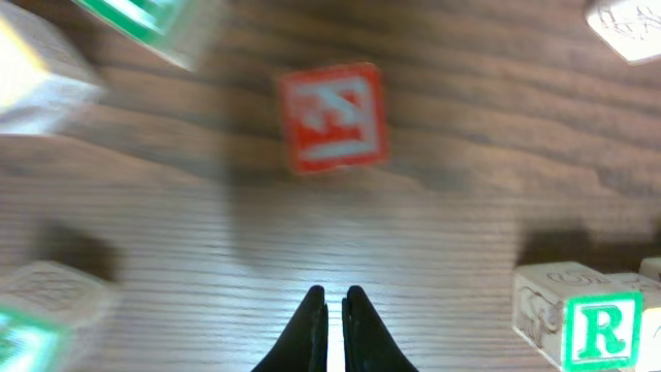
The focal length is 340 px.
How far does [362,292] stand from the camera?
8.7cm

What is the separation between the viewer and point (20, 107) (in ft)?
0.327

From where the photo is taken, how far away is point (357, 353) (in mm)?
61

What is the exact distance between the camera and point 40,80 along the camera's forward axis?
0.315 feet

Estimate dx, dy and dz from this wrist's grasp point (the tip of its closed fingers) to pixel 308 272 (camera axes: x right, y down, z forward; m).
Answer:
(-0.009, 0.002, 0.043)

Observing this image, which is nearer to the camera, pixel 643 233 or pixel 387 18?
pixel 387 18

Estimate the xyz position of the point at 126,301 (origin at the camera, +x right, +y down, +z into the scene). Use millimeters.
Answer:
(-83, 46, 133)

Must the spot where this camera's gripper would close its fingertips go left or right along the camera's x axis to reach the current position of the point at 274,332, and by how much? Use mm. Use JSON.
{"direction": "left", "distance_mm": 24}

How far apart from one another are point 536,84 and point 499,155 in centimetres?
3.3

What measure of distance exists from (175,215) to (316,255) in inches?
2.28

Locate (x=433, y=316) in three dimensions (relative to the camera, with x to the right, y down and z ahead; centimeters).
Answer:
(4.4, 5.7, 14.6)

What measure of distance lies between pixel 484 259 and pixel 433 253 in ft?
0.078

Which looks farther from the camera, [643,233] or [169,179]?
[643,233]

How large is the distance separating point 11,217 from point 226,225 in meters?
0.079

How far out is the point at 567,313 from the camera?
11.8 centimetres

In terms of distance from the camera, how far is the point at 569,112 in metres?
0.139

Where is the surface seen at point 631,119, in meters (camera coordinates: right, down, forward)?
(0.128, -0.029, 0.142)

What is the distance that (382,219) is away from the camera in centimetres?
13.8

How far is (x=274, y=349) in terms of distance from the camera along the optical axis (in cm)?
6.1

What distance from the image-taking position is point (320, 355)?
8.3 centimetres

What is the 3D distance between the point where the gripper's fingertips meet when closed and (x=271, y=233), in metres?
0.049

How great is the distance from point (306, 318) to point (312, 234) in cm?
6.5

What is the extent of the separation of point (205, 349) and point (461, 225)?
0.391 feet

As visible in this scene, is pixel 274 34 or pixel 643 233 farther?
pixel 643 233

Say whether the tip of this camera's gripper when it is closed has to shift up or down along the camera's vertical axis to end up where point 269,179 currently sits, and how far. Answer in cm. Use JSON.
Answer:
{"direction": "up", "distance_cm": 3.7}
